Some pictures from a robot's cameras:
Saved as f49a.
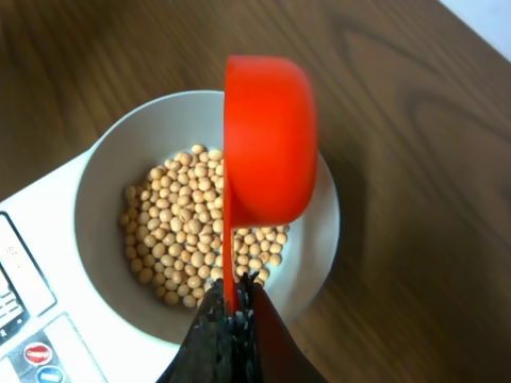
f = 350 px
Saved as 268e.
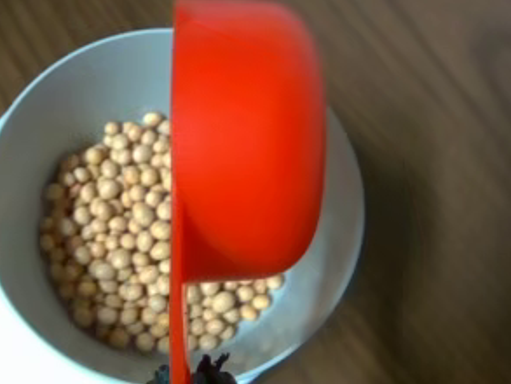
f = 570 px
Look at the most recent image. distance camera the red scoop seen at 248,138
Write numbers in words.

Ten centimetres.

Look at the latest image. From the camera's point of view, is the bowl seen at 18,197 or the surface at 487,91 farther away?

The surface at 487,91.

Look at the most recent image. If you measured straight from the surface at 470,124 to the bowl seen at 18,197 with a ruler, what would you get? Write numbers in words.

Twenty-two centimetres.

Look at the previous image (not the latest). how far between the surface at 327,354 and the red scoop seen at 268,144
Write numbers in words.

Seventeen centimetres.

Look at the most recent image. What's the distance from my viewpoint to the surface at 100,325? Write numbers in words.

Nineteen centimetres.

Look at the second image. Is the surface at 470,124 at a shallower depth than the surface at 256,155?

No.

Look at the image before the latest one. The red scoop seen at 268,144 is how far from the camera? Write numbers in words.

Ten centimetres.

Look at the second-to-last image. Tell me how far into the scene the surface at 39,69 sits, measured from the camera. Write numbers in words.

Twenty-five centimetres.

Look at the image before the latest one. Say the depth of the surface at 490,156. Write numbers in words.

Twenty-nine centimetres.

